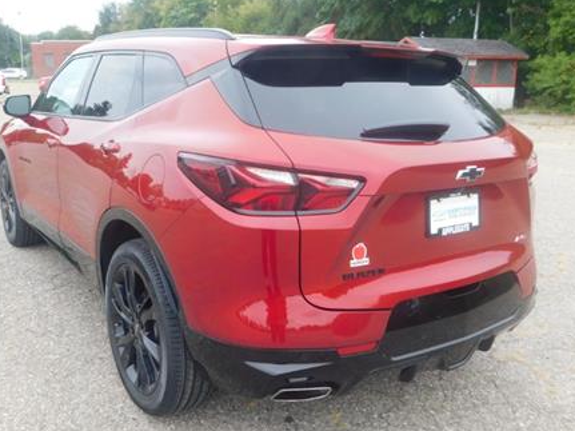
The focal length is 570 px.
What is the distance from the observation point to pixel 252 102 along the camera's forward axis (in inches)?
83.5

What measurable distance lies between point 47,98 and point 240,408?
264 centimetres

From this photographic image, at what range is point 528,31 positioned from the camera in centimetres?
2717

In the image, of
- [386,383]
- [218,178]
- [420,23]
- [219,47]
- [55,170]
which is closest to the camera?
[218,178]

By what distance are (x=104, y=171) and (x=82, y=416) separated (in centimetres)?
115

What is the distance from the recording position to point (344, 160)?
6.45ft

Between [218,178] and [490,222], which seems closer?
[218,178]

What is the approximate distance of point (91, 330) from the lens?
341cm

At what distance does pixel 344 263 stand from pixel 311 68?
31.5 inches

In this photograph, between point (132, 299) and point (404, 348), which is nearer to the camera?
point (404, 348)

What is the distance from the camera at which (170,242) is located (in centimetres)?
219

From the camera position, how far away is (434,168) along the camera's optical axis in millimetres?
2102

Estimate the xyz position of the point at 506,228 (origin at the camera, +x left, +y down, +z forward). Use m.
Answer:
(-0.91, 0.05, 2.47)

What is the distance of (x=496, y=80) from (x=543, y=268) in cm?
2288

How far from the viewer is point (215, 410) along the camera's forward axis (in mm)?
2645

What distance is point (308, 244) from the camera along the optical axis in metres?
1.92

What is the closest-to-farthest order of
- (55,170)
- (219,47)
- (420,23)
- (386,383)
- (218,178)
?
(218,178) → (219,47) → (386,383) → (55,170) → (420,23)

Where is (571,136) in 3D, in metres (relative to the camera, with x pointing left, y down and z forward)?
(-7.50, -2.10, 15.83)

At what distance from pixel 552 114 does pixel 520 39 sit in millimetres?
5194

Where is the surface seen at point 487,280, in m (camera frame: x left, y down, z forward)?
(-0.80, 0.26, 2.39)

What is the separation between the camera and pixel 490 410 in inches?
108

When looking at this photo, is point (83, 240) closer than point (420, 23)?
Yes

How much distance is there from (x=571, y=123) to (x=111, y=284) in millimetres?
20776
